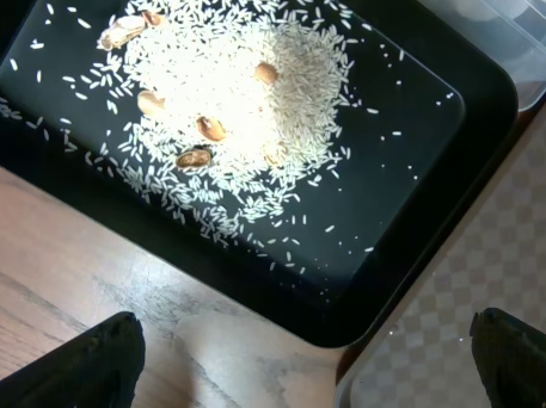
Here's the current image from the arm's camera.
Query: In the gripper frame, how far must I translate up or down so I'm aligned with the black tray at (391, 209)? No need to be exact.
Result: 0.05 metres down
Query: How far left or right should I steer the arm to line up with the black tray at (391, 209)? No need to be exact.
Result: 0.06 metres to the right
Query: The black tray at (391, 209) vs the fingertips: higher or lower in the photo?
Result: higher
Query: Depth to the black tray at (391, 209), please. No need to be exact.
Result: 0.26 metres
